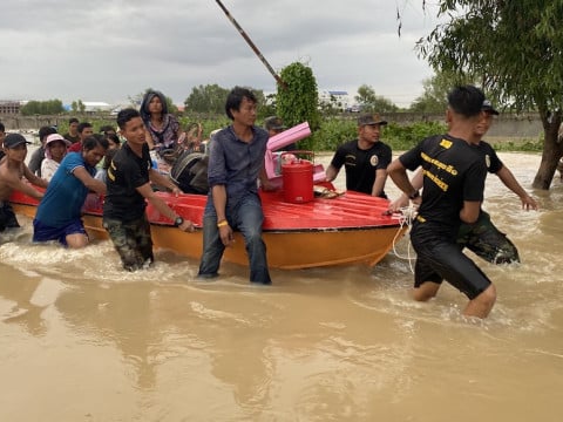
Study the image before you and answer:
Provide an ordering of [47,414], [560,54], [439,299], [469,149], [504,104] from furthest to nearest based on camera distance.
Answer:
1. [504,104]
2. [560,54]
3. [439,299]
4. [469,149]
5. [47,414]

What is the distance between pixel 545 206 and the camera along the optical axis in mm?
9622

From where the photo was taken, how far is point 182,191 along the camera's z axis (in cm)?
648

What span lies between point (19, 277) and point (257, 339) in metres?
2.83

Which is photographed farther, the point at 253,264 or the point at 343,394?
the point at 253,264

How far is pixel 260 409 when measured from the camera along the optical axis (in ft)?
10.0

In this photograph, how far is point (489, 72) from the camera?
1004 centimetres

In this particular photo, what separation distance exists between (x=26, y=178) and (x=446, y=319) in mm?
5262

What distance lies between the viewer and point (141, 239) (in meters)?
5.80

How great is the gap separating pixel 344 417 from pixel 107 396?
49.3 inches

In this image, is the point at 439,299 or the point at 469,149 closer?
the point at 469,149

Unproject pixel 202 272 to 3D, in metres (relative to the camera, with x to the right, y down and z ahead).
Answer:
(-0.70, 0.54, 5.26)

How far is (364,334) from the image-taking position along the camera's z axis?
406cm

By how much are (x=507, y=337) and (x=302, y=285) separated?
5.98 ft

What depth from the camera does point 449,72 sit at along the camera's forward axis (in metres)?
10.7

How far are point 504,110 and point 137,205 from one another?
679 centimetres

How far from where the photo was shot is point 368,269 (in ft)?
18.6

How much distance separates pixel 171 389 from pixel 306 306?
1.61 metres

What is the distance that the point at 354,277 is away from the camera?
5429 mm

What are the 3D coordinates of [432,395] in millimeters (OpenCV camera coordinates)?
(795, 975, 3177)

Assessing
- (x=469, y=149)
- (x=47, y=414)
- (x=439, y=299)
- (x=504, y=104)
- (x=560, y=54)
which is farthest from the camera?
(x=504, y=104)

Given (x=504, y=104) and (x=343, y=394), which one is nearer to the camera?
(x=343, y=394)

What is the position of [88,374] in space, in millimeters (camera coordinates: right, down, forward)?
(-1114, 945, 3444)
